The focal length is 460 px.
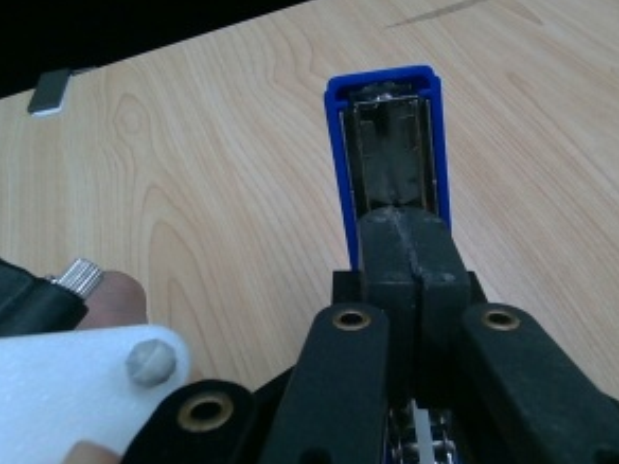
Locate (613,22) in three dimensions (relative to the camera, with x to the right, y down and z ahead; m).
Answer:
(0.206, -0.143, 0.287)

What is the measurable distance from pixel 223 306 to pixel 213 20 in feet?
1.307

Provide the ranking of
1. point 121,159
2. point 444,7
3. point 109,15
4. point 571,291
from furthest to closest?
point 109,15
point 444,7
point 121,159
point 571,291

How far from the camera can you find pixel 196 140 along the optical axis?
11.17 inches

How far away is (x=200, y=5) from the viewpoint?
19.36 inches

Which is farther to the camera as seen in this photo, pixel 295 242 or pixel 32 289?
pixel 295 242

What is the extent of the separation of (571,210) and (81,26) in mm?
485

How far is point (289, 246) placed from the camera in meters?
0.223

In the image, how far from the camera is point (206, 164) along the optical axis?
270 mm

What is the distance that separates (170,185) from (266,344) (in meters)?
0.116

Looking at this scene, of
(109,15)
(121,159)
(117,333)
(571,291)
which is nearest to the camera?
(117,333)

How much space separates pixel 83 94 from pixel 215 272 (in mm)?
196

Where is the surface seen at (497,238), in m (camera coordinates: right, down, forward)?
(0.087, 0.003, 0.204)

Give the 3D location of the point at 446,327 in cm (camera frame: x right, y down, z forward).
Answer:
(2.3, 1.6, 7.6)

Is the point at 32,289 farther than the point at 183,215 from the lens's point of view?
No

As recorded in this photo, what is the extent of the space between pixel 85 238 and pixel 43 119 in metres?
0.123

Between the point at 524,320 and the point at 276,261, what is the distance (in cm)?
15.9

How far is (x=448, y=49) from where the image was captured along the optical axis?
0.978 ft

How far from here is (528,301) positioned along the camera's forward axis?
0.601 ft

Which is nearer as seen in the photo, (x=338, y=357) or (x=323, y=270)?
(x=338, y=357)

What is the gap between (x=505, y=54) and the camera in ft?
0.935

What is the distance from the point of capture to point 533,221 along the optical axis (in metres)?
0.206

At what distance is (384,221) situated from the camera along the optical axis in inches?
3.75
